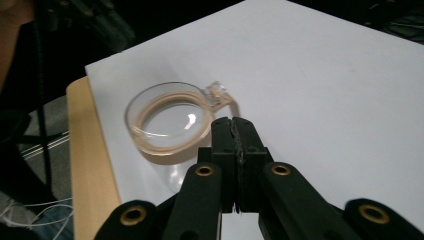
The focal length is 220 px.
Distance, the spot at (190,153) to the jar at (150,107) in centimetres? 7.1 cm
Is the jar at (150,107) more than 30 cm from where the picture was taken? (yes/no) no
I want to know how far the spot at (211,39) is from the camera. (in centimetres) 47.5 cm
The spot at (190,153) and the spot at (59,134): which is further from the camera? the spot at (59,134)
